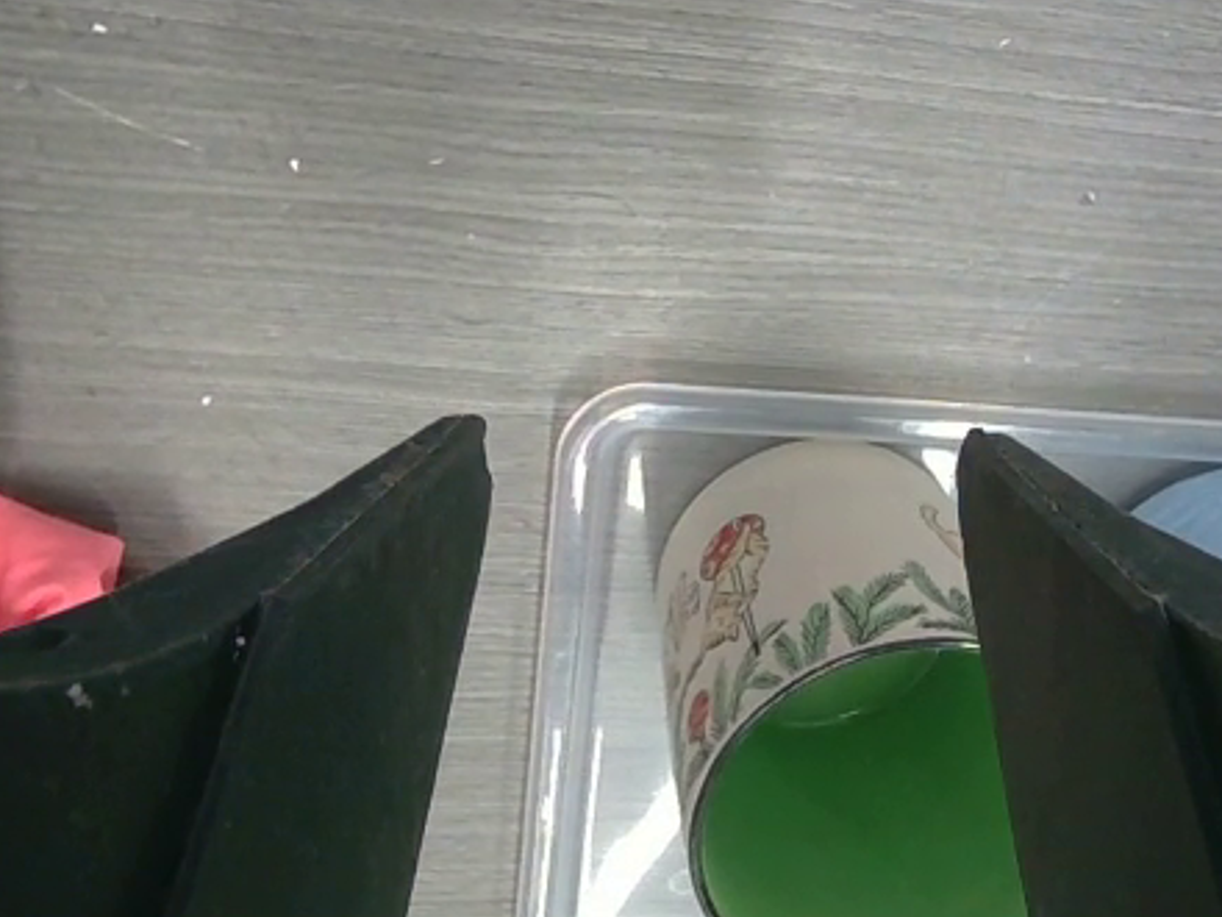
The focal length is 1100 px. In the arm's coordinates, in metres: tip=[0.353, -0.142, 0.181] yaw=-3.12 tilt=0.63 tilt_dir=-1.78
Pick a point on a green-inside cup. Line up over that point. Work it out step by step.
Green-inside cup: at (862, 815)
Going straight down, the gripper lands at: (632, 220)
Error right in the image ~ 0.059 m
Error up in the image ~ -0.160 m
Image right, in the arm's axes = (cos(yaw), sin(yaw)) = (cos(-3.12), sin(-3.12)) = (-1.000, -0.022)
Image up, in the arm's axes = (-sin(yaw), cos(yaw)) = (0.022, -1.000)
Move = error right * image right + error up * image up = 0.059 * (-1.000, -0.022) + (-0.160) * (0.022, -1.000) = (-0.063, 0.159) m
New position = tip + move = (0.353, -0.142) + (-0.063, 0.159) = (0.290, 0.017) m
Length of the move = sqrt((-0.063)**2 + 0.159**2) = 0.171 m
Lined up before the move (within 0.02 m)? 0.171 >= 0.02, so no
